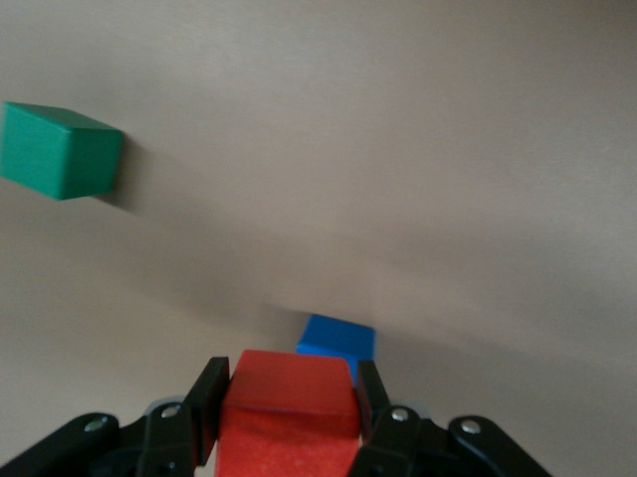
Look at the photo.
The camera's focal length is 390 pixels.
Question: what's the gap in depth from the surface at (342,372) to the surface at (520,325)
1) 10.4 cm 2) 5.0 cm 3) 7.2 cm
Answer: 1

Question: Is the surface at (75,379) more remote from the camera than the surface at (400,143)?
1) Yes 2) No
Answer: 1

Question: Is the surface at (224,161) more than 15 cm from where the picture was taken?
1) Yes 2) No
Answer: 1

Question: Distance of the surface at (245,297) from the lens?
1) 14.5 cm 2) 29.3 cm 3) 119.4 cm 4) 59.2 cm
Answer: 2

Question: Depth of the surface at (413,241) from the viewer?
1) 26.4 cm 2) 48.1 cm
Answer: 1

